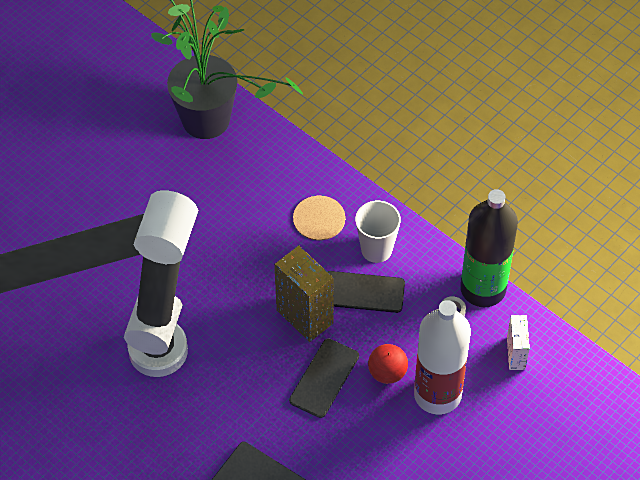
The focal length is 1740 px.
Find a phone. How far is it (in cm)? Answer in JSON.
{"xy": [324, 378], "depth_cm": 318.9}
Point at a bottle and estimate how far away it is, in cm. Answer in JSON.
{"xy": [441, 359], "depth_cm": 298.1}
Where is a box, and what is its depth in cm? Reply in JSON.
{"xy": [518, 342], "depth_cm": 314.4}
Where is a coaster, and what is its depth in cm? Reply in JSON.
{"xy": [319, 218], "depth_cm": 338.1}
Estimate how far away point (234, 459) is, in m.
3.098
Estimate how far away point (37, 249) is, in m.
2.880
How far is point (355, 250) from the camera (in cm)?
334.6
